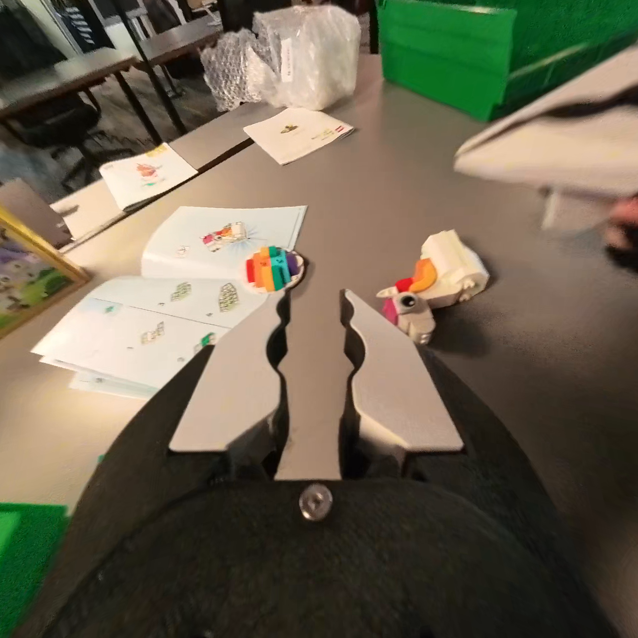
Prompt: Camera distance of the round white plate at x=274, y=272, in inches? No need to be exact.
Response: Approx. 10 inches

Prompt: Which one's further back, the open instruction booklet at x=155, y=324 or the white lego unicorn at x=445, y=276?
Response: The open instruction booklet

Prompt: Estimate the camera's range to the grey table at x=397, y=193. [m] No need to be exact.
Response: Approx. 0.31 metres

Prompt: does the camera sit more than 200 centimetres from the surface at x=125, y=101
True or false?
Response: True

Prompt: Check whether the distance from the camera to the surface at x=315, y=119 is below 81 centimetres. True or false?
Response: True

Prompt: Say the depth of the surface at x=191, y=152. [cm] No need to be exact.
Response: Approx. 48 centimetres

